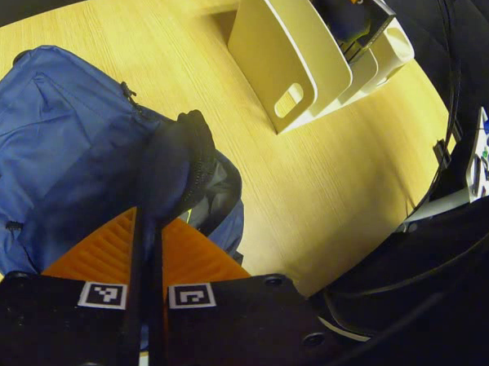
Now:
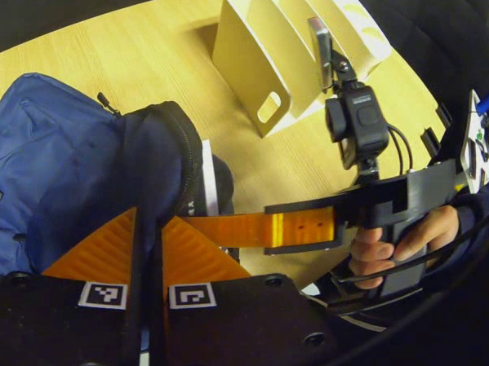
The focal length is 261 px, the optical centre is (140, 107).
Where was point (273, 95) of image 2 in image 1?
[292, 89]
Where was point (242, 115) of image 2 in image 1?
[258, 108]
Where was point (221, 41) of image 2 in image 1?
[239, 29]
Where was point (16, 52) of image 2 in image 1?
[19, 27]
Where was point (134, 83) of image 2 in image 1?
[142, 66]
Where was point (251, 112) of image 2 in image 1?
[268, 105]
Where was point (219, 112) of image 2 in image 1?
[232, 104]
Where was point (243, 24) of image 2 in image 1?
[268, 8]
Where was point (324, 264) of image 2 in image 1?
[327, 274]
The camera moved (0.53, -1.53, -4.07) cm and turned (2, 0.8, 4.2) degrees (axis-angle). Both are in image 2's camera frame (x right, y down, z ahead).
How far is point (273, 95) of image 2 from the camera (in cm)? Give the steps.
Same point in image 1: (292, 89)
Lens distortion: too large to triangulate
Depth by eye: about 43.2 cm
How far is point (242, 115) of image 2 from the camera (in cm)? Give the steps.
Same point in image 1: (258, 108)
Lens distortion: too large to triangulate
Depth by eye: about 47.7 cm
